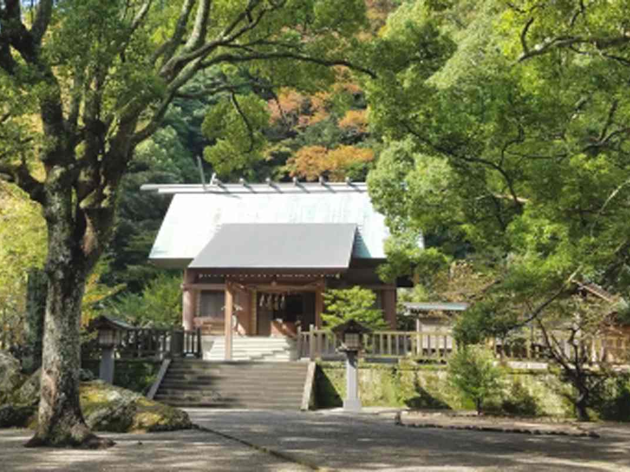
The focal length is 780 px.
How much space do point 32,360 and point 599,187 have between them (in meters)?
10.3

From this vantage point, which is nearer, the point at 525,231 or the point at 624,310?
the point at 525,231

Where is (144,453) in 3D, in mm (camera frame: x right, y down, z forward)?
(-1929, 2459, 8778)

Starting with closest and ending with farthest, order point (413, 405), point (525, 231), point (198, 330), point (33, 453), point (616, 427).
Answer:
point (33, 453), point (525, 231), point (616, 427), point (413, 405), point (198, 330)

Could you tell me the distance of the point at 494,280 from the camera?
16753 millimetres

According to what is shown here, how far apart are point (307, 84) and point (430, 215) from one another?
2903 millimetres

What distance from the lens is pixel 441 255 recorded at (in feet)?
52.9

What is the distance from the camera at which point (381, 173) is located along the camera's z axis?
22.5 meters

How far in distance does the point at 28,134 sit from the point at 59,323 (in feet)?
8.89

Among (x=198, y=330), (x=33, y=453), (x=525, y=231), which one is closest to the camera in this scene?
(x=33, y=453)

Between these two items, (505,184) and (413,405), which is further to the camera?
(413,405)

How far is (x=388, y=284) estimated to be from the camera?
24272mm

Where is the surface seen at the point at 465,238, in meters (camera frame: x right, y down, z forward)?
(2.49, 0.04, 13.09)

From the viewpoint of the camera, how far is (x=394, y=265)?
1527 centimetres

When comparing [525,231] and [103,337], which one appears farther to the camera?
[103,337]

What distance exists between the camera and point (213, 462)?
8088 mm

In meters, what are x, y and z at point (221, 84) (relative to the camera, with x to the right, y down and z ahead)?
(-1.54, -2.50, 12.85)

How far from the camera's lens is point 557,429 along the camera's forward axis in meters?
12.6

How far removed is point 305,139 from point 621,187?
27189 mm

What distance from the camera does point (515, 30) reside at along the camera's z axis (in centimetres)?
903

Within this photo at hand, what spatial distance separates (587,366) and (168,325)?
13432mm

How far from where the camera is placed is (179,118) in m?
38.4

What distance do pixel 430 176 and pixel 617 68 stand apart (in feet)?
20.8
